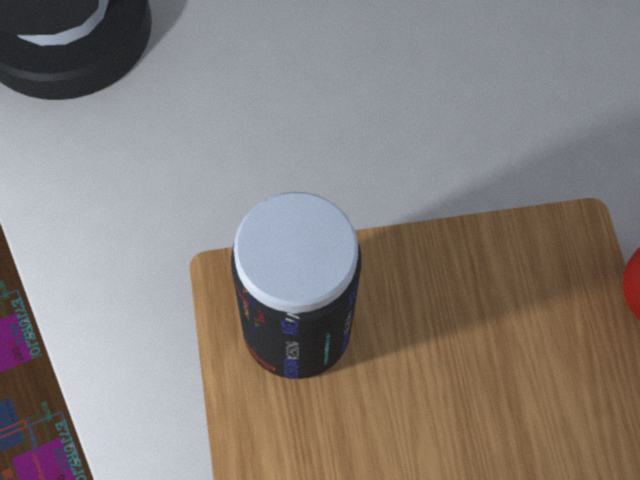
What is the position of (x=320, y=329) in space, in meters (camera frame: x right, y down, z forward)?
(0.000, 0.053, 0.561)

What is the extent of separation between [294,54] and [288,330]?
294 mm

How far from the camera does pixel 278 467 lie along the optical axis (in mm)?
636

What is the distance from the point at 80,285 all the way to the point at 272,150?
17.7 centimetres

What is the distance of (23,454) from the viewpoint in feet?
4.154

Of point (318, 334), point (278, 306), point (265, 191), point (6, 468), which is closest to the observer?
point (278, 306)

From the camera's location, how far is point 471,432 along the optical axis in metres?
0.648

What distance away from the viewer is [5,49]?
72.3 cm

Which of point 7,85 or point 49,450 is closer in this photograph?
point 7,85

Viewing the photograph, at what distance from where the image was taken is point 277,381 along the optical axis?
2.164 feet

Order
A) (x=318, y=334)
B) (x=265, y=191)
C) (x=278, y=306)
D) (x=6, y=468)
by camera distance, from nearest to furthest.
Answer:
(x=278, y=306) → (x=318, y=334) → (x=265, y=191) → (x=6, y=468)

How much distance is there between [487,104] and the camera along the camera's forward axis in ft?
2.469

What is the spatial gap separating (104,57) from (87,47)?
0.016 m

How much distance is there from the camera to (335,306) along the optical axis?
1.778 ft

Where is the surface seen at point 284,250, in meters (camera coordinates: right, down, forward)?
(-0.020, 0.006, 0.534)

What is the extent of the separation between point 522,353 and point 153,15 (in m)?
0.400

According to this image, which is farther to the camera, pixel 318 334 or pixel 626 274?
pixel 626 274

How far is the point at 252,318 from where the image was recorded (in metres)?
0.566

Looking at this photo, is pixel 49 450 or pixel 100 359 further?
pixel 49 450

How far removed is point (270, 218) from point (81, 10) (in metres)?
0.234

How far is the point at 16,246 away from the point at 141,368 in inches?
5.29

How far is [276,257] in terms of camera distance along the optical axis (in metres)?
0.533

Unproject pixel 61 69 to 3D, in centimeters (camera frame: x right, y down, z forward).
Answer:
(-19.5, -12.9, 71.7)
